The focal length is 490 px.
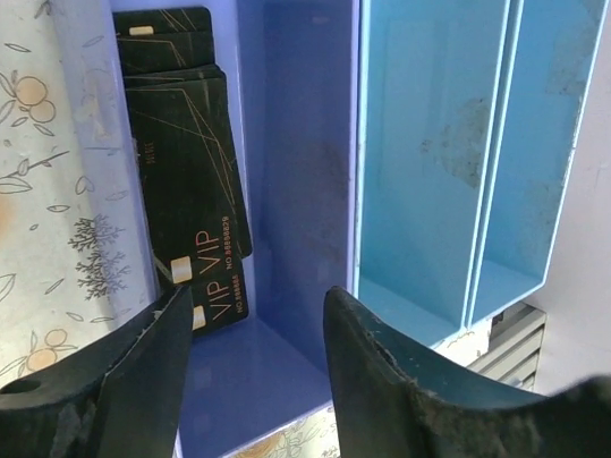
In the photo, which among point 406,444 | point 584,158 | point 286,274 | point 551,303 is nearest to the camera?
point 406,444

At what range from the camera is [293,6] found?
0.536ft

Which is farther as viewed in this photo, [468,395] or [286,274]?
[286,274]

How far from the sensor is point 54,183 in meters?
0.173

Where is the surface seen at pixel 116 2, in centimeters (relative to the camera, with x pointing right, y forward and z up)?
(-6.5, 16.4, 7.8)

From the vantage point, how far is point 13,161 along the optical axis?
0.531 feet

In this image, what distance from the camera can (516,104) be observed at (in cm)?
26.6

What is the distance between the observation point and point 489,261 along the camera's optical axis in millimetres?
297

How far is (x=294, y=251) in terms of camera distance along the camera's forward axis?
0.661 feet

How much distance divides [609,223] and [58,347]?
398mm

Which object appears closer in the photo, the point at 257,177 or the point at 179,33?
the point at 179,33

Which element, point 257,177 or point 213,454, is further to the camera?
point 257,177

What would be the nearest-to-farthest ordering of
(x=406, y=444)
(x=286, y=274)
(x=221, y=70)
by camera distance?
(x=406, y=444) → (x=221, y=70) → (x=286, y=274)

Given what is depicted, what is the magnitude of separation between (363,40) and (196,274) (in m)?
0.116

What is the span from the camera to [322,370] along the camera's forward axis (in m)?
0.205

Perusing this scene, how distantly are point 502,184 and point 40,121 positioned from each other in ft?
0.767

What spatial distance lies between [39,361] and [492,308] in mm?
212

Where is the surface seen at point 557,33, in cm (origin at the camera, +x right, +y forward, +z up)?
(11.9, 24.5, 9.3)

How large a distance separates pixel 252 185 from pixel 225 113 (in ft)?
0.123

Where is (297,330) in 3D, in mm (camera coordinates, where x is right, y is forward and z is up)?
(-4, 214, -44)

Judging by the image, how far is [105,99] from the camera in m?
0.117

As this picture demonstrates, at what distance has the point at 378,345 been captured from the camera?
97mm

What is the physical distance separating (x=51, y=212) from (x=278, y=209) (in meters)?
0.088
